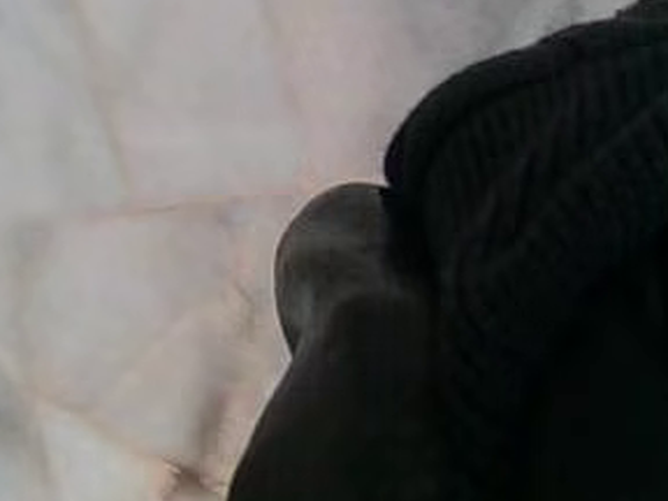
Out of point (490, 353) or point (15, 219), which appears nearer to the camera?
point (490, 353)

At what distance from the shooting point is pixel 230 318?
73.5cm

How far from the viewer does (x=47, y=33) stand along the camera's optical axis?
724 mm

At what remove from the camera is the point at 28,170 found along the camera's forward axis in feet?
2.46

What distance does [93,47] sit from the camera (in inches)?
28.14

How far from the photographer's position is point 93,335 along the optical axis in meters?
0.76

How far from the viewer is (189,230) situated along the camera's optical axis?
28.58 inches

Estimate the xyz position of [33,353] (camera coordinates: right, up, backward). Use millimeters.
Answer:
(-242, -82, -774)

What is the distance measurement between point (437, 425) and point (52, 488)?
0.79 metres

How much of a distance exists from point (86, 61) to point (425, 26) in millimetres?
262

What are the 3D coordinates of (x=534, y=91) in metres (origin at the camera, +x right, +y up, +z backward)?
(0.016, 0.013, -0.073)

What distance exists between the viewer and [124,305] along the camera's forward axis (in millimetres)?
749

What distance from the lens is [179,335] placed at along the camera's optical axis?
74.6cm

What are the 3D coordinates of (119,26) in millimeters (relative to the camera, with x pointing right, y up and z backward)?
(-161, 169, -706)

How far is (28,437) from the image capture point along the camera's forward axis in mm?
787

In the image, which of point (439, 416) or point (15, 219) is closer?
point (439, 416)

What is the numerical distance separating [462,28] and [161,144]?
0.795 feet

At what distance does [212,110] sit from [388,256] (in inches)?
25.19

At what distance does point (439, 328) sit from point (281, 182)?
644 mm
